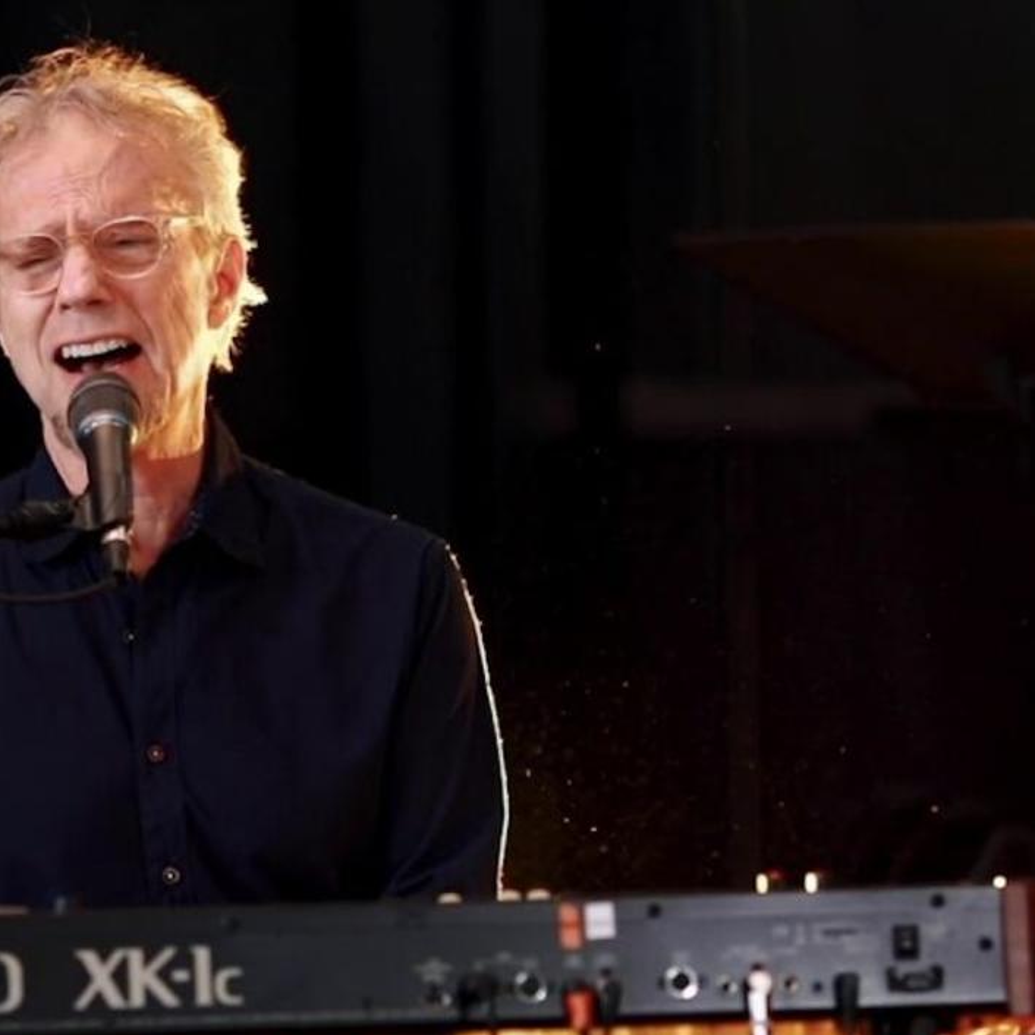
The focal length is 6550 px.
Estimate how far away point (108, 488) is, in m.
5.871
